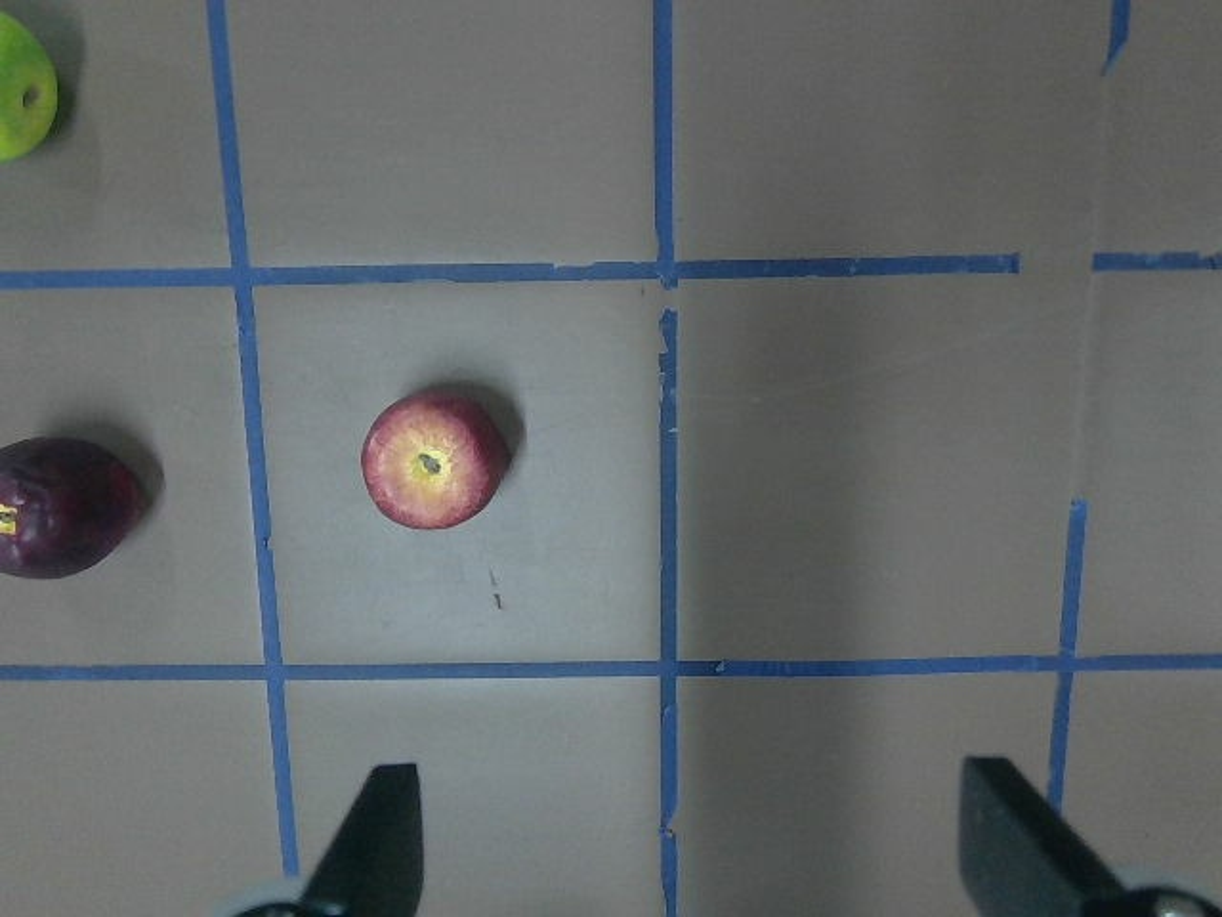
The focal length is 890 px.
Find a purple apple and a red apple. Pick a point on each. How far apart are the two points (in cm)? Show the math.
Purple apple: pixel (56, 507), depth: about 43.8 cm
Red apple: pixel (436, 461), depth: about 44.7 cm
Offset across the image: about 18.8 cm
Depth offset = 44.7 - 43.8 = 0.9 cm
Distance = sqrt(offset across the image^2 + depth offset^2) = sqrt(18.8^2 + 0.9^2) = 18.8 cm
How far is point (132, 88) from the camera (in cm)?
44.8
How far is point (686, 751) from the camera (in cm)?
53.9
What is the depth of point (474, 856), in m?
0.558
